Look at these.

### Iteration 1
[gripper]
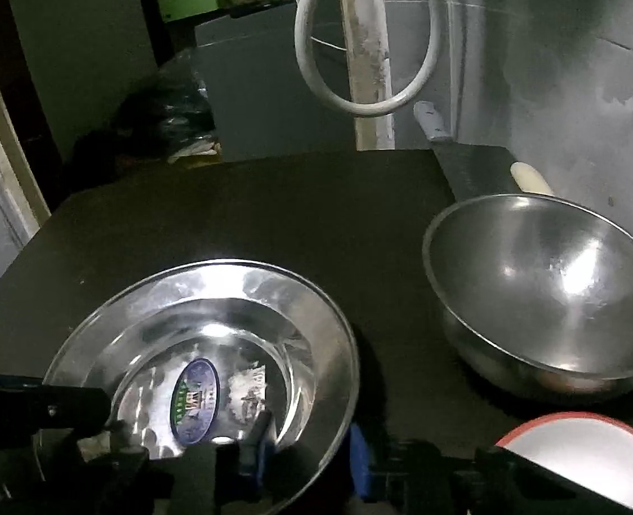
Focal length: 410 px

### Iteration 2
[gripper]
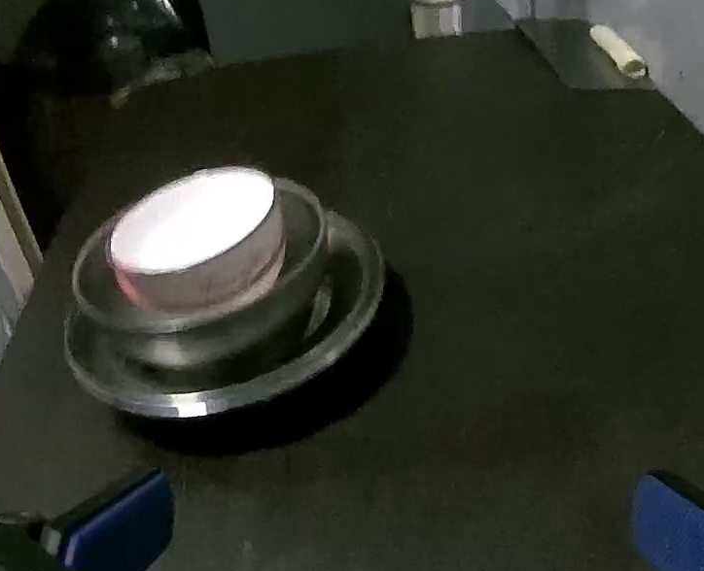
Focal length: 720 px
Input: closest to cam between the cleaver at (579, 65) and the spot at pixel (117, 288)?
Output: the spot at pixel (117, 288)
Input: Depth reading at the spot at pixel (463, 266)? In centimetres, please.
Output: approximately 39.9 cm
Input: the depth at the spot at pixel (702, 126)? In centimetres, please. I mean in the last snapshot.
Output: approximately 49.3 cm
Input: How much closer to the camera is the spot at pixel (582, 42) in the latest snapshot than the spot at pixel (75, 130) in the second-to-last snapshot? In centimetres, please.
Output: 83.8 cm
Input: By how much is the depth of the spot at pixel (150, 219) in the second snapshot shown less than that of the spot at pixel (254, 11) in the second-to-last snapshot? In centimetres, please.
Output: 54.7 cm
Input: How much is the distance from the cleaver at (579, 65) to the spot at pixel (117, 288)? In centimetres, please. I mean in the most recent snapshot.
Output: approximately 45.3 cm
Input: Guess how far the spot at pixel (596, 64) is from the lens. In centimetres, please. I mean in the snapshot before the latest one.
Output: approximately 19.5 cm
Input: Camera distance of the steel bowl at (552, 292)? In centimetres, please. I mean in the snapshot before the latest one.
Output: approximately 19.0 cm
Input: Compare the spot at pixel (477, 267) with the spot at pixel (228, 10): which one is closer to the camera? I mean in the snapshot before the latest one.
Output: the spot at pixel (477, 267)
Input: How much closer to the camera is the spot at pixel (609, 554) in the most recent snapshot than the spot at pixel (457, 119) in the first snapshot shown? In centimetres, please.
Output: 31.2 cm
